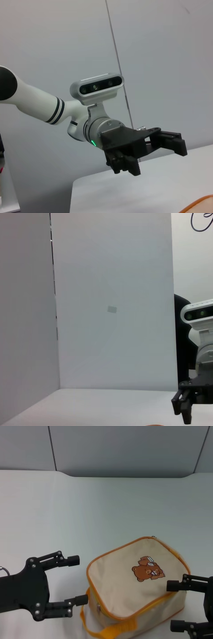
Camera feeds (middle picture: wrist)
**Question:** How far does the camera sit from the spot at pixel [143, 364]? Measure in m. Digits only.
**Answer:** 0.931

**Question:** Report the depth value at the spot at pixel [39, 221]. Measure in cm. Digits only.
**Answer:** 91.5

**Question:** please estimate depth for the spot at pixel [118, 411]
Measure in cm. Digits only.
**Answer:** 74.5

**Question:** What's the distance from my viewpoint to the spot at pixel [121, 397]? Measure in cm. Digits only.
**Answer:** 85.7

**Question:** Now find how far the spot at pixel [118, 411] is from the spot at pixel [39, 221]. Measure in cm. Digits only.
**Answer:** 63.5

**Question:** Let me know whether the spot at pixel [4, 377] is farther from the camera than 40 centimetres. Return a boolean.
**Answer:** true

